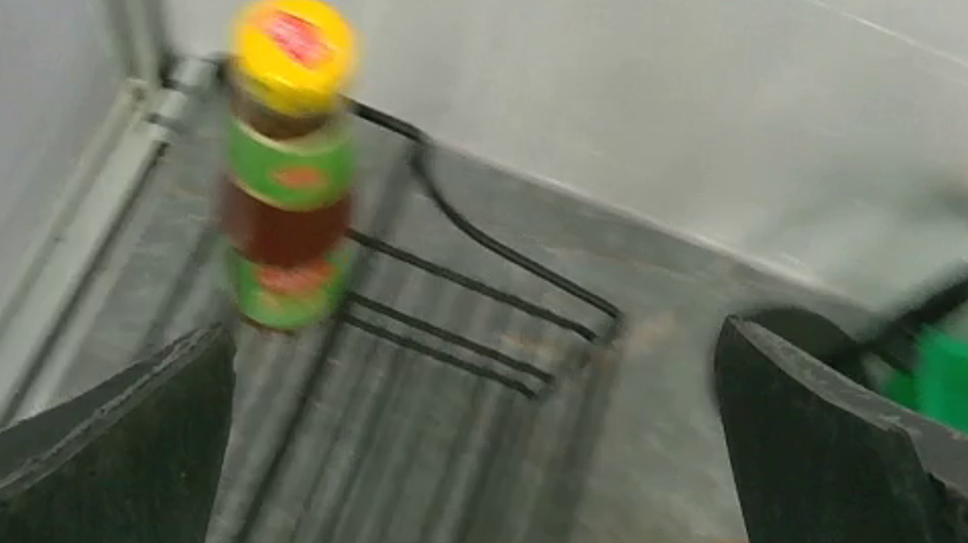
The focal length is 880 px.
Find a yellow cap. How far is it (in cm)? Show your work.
Location: (291, 31)
Edges: (236, 54), (354, 54)
Span in the image = 354 − 236 = 118 px
True span ≈ 3.2 cm
Depth = focal length × true span ÷ span in the image = 880 × 3.2 ÷ 118 = 23.9 cm
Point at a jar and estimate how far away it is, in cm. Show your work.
Location: (291, 139)
Edges: (228, 160), (352, 166)
Span in the image = √((352 − 228)² + (166 − 160)²) = 124 px
True span ≈ 3.9 cm
Depth = focal length × true span ÷ span in the image = 880 × 3.9 ÷ 124 = 27.7 cm
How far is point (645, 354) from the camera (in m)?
0.587
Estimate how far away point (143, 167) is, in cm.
58.7
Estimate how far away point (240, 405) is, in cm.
51.7
